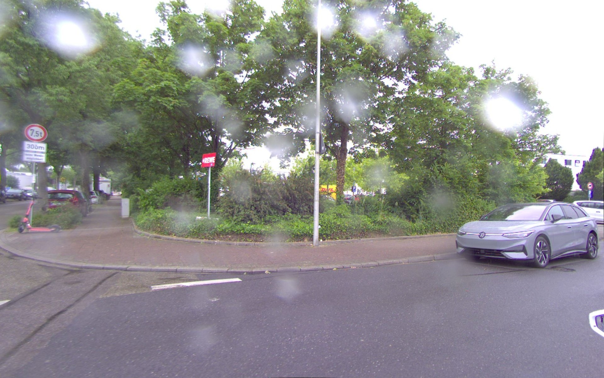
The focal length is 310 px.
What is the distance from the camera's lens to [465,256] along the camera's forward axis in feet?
26.8

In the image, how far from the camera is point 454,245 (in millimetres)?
7985

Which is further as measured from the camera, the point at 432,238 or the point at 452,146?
the point at 452,146

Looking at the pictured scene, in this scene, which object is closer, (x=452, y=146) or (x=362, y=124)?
(x=452, y=146)

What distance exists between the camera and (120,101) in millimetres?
10160

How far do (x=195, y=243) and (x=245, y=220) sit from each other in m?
1.67

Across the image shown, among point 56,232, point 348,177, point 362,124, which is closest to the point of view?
point 56,232

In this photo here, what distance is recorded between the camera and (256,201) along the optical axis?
1009cm

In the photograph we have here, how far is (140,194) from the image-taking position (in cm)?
1393

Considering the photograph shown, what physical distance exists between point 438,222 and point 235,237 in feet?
26.3

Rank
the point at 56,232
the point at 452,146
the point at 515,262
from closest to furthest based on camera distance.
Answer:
the point at 515,262
the point at 56,232
the point at 452,146

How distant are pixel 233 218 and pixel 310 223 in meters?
2.41

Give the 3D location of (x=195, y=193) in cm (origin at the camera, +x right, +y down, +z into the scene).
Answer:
(-508, 11, 1452)

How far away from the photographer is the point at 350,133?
1758 centimetres

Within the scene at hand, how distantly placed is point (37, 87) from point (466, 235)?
44.4ft

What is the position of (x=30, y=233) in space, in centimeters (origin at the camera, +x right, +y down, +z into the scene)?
(-826, 123, 933)

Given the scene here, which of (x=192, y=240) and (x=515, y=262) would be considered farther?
(x=192, y=240)

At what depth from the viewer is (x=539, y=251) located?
7.35 m

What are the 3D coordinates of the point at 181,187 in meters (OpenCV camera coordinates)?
(-5.66, -0.14, 14.22)

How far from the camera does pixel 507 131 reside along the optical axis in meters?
14.1

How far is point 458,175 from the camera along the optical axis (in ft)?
43.8

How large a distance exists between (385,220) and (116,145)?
116ft

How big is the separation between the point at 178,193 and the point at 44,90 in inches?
233
